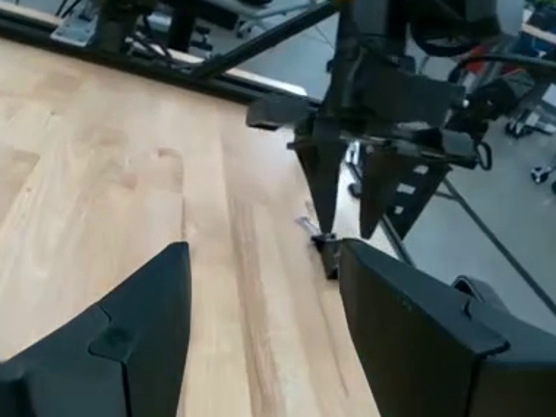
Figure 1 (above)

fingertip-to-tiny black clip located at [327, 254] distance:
35 cm.
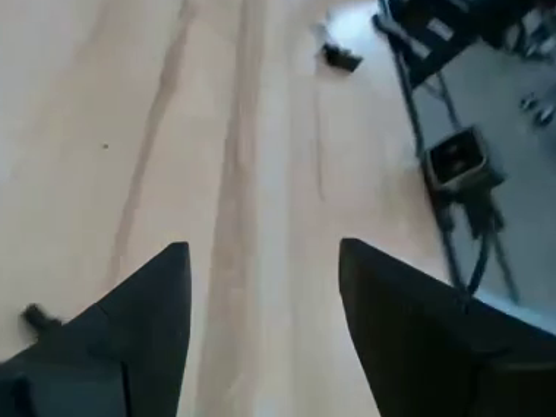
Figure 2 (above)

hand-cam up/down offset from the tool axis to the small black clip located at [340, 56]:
1 cm up.
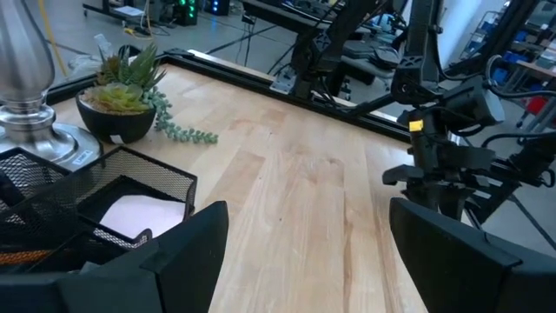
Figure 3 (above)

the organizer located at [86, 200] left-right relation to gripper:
Left.
